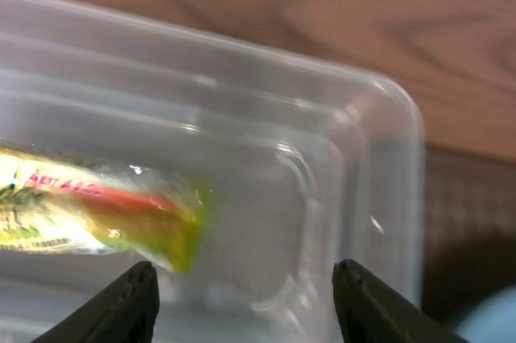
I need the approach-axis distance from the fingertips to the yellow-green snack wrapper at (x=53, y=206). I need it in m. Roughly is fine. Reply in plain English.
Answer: Along where the gripper points, the separation between its tips and the yellow-green snack wrapper at (x=53, y=206) is 0.08 m.
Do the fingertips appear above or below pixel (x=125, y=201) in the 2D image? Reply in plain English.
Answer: In the 2D image, the fingertips are below pixel (x=125, y=201).
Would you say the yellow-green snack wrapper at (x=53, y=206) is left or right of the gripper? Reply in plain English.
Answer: In the photo, the yellow-green snack wrapper at (x=53, y=206) is found to the left of the gripper.
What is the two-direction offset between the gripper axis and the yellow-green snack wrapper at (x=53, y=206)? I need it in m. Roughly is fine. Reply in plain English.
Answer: To line the gripper up with the yellow-green snack wrapper at (x=53, y=206) in its own frame, it should move 0.10 m left and 0.03 m down.
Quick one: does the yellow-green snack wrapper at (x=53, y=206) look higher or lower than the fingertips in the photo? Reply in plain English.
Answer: In the photo, the yellow-green snack wrapper at (x=53, y=206) appears higher than the fingertips.
